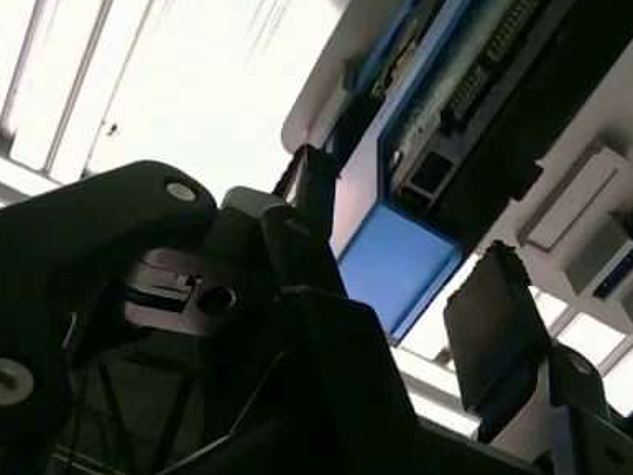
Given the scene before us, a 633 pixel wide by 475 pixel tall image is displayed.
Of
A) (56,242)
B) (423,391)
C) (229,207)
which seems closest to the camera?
(56,242)

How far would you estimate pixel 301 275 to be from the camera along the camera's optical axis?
101mm

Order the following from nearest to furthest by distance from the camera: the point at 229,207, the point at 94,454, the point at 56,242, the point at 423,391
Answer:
the point at 56,242 → the point at 229,207 → the point at 423,391 → the point at 94,454

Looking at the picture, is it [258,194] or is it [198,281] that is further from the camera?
[258,194]

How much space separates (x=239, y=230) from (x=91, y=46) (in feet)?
0.672

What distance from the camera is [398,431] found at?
7.4 centimetres

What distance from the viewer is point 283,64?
0.922 ft

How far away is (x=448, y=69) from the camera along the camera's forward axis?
0.137 meters

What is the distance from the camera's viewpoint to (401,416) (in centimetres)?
7.7

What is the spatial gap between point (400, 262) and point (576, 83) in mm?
49

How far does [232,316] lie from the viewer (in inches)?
4.17

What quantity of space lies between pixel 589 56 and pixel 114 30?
0.707ft

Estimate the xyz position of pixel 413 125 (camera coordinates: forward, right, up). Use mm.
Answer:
(141, 21, 24)

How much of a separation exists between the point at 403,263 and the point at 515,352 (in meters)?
0.030

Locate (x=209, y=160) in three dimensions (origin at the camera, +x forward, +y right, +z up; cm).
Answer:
(30.4, -4.8, 3.5)

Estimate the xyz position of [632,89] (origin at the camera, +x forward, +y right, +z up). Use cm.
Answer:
(26.6, 13.1, 6.2)

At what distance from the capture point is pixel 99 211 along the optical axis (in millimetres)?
92

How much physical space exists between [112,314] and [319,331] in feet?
0.110

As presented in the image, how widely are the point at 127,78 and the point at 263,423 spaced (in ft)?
0.788

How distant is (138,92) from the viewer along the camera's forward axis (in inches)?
11.49

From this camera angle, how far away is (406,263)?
0.451 feet

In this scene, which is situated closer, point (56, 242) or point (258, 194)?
point (56, 242)
